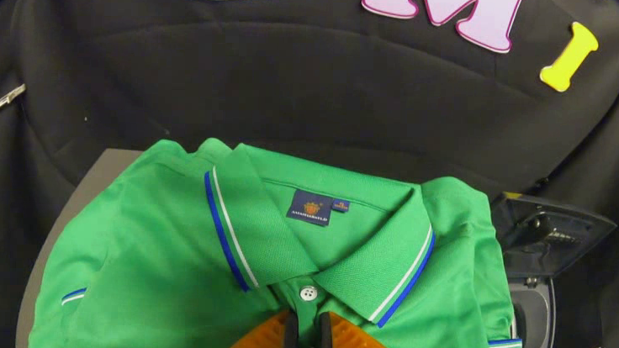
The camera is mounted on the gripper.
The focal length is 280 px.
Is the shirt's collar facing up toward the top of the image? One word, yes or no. Yes
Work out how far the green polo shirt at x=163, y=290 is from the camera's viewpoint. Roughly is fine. approximately 0.13 meters
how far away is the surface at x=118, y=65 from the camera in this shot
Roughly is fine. approximately 0.50 meters
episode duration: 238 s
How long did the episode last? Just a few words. 238 seconds
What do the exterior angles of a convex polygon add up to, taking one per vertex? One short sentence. They add up to 360 degrees.
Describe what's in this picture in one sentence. A green polo shirt with blue and white stripes on its collar lies in front of dark fabric with colored letters on it, with orange gripper tips at the bottom edge.
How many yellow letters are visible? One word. One
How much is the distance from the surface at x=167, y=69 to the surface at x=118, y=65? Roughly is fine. approximately 0.14 meters
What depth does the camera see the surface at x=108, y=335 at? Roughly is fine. approximately 0.10 meters
